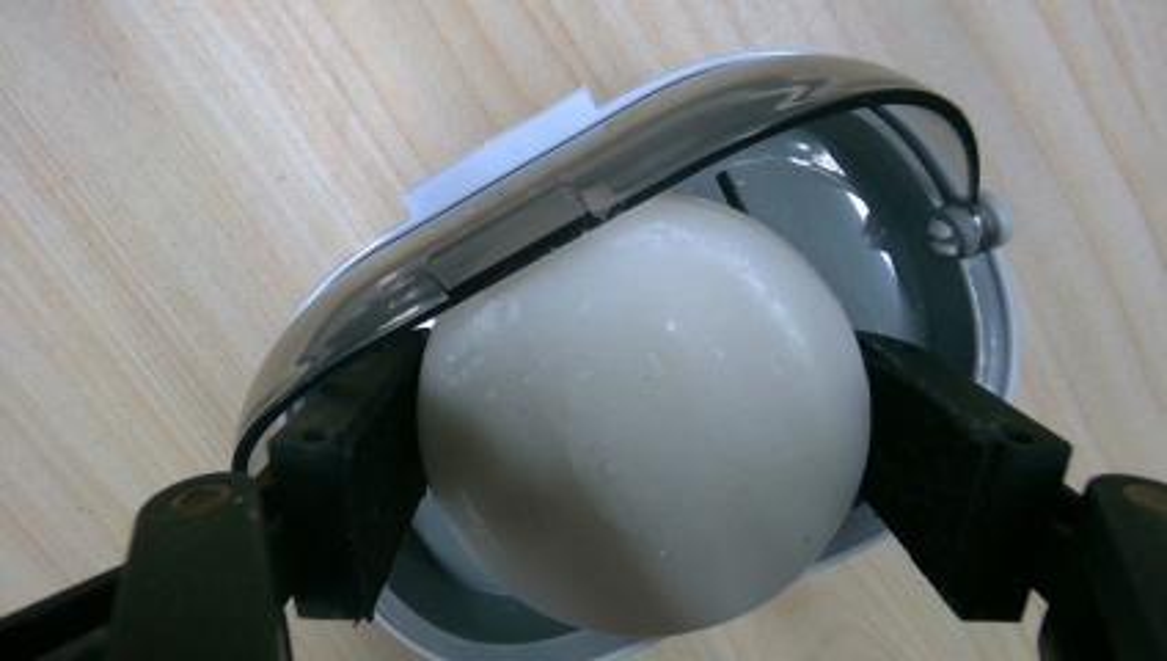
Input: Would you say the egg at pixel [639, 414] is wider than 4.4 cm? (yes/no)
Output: Yes
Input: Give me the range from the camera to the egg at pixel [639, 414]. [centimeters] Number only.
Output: 7.5
